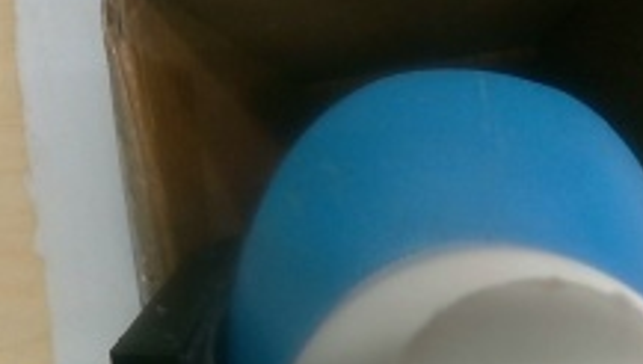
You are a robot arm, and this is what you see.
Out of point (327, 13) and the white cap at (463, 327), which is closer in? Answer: white cap at (463, 327)
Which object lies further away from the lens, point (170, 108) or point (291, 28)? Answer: point (291, 28)
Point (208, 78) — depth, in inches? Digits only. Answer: 6
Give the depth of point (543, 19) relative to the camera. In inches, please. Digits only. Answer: 7
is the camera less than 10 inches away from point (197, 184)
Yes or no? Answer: yes
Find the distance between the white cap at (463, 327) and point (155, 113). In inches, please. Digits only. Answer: 3
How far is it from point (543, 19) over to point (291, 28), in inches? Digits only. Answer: 3
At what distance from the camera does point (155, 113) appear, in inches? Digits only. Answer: 4
